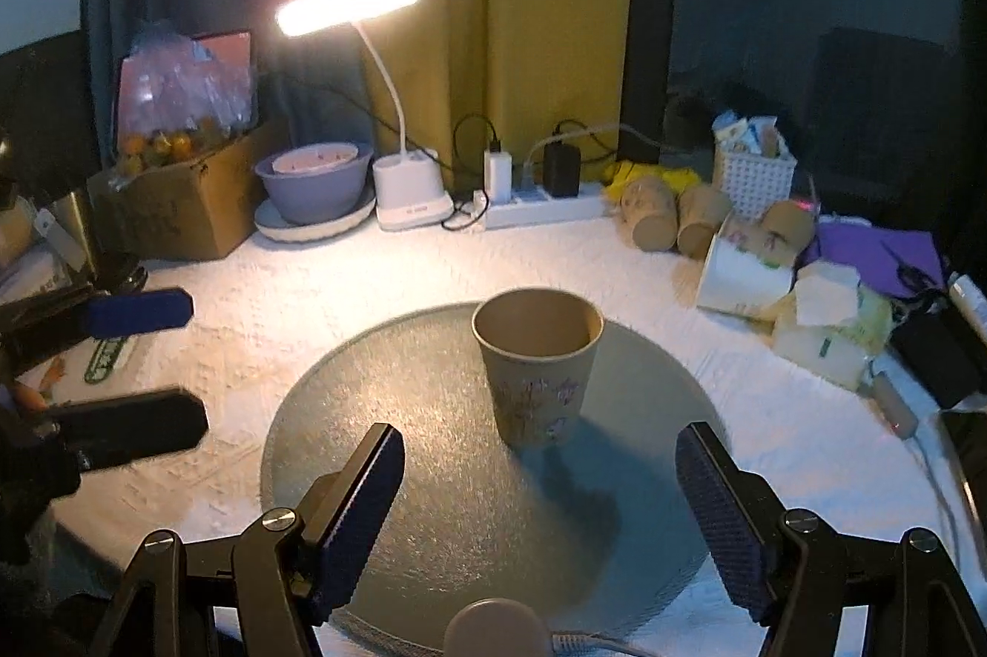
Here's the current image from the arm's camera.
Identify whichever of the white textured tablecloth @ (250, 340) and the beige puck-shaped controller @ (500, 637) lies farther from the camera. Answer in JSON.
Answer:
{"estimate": "white textured tablecloth"}
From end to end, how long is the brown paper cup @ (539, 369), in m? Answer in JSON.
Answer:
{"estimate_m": 0.09}
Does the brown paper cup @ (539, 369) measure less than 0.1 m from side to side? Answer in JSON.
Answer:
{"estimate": true}
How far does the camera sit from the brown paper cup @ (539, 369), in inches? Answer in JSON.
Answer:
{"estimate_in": 9}
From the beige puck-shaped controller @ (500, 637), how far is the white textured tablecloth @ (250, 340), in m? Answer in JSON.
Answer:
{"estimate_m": 0.33}
